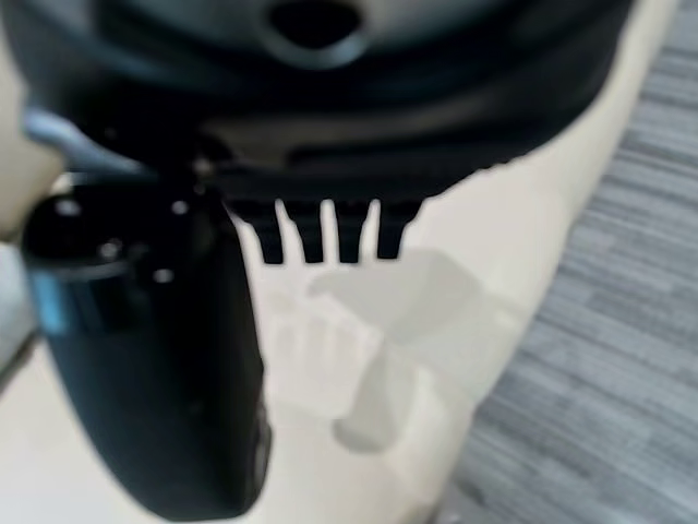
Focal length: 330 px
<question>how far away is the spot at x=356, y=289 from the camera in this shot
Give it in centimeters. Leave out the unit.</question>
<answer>29.2</answer>
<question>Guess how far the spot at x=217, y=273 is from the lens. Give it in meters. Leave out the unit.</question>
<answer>0.071</answer>
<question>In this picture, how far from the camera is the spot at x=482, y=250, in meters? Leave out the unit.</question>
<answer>0.295</answer>
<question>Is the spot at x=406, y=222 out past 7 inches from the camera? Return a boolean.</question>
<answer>False</answer>
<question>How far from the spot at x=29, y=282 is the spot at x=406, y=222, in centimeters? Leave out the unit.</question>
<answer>10.0</answer>
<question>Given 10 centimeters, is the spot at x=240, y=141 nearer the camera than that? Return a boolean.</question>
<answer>True</answer>
